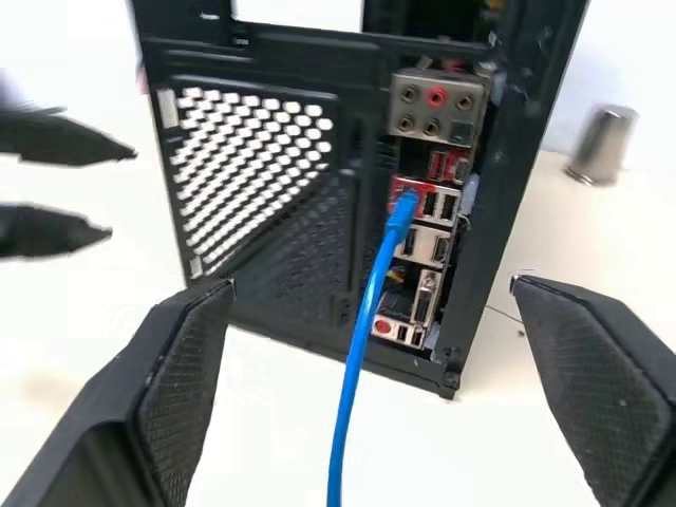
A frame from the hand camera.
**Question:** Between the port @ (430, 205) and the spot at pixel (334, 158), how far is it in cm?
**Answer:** 4.9

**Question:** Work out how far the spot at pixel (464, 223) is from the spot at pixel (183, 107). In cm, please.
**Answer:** 14.6

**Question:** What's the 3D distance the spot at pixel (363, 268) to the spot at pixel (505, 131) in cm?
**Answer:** 9.5

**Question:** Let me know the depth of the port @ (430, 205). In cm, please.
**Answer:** 19.1

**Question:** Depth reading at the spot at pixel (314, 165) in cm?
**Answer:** 19.6

